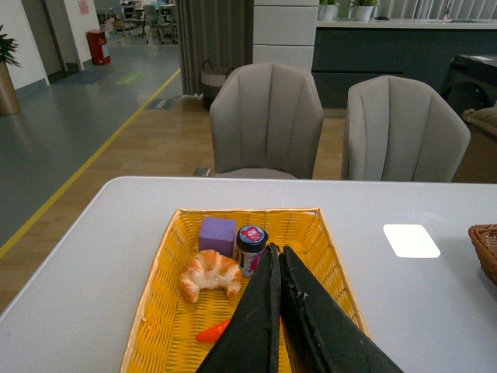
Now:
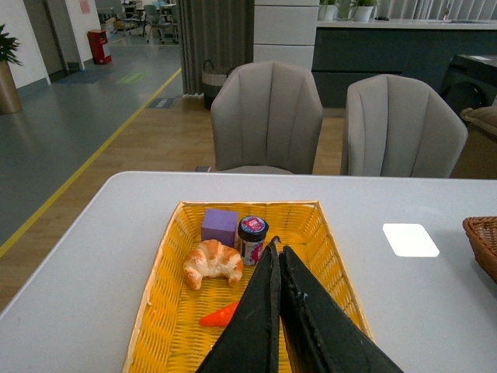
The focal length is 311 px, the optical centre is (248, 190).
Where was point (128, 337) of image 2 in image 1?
[122, 354]
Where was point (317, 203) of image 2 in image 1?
[318, 211]
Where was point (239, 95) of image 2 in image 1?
[238, 97]
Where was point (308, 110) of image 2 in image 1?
[308, 113]
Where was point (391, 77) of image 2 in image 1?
[393, 78]
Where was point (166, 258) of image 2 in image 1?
[162, 269]
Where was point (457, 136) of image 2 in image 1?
[460, 138]
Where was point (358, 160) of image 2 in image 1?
[359, 163]
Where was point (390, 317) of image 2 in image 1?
[394, 331]
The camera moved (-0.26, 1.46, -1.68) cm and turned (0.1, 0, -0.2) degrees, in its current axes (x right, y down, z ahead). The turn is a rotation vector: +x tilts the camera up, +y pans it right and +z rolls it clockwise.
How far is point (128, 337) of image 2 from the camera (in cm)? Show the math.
Match in image 1: (122, 354)
Lens distortion: small
Corrected for the turn = (122, 354) rotated by (-0.1, 0, 0.2) degrees = (121, 354)
Parallax in y = 354 - 337 = 17 px
Pixels from centre = 354 - 190 = 164 px
Depth = (focal length * move down - pixels from centre * move ahead) / parallax = (311 * 1.46 - 164 * (-1.68)) / 17 = (454.06 - (-275.52)) / 17 = 729.58 / 17 = 42.9 cm
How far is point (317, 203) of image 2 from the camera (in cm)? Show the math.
Match in image 1: (318, 211)
Lens distortion: small
Corrected for the turn = (318, 211) rotated by (-0.1, 0, 0.2) degrees = (318, 212)
Parallax in y = 212 - 203 = 9 px, too small to triangulate
Estimated depth: about 59.5 cm
